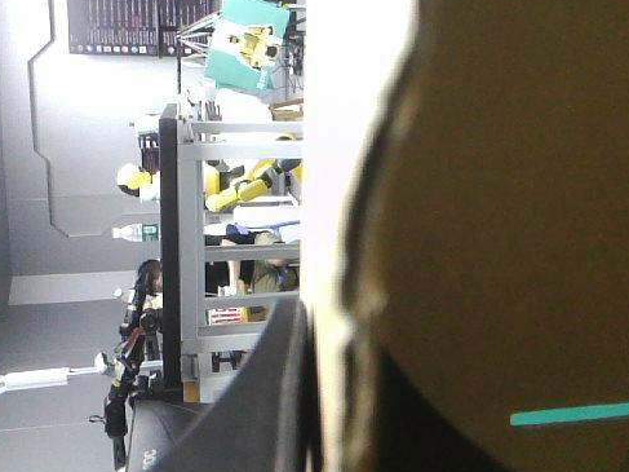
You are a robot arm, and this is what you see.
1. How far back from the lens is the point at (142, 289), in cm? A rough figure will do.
About 263 cm from the camera.
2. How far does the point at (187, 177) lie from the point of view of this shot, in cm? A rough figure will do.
I'd estimate 175 cm.
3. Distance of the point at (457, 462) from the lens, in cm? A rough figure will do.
Somewhere near 7 cm.
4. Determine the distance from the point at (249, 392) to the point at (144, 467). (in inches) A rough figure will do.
Around 60 in.
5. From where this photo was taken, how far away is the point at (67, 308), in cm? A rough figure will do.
Maybe 569 cm.
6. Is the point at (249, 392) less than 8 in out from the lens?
yes
